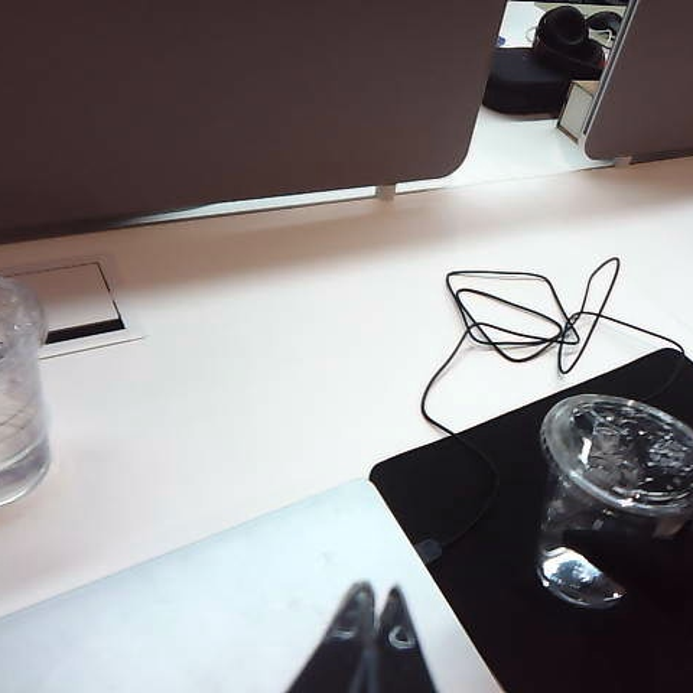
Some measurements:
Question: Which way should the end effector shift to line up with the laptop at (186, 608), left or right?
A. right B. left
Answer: B

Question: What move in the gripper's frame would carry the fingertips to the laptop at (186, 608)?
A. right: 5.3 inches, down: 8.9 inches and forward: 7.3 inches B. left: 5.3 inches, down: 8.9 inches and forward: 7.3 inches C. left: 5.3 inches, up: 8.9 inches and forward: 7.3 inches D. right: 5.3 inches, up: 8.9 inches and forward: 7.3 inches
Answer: B

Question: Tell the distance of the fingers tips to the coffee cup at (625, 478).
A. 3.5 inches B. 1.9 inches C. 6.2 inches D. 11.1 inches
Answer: D

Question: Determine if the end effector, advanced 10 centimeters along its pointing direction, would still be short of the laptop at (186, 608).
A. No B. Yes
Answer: B

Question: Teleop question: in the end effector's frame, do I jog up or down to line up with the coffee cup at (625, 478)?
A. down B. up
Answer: A

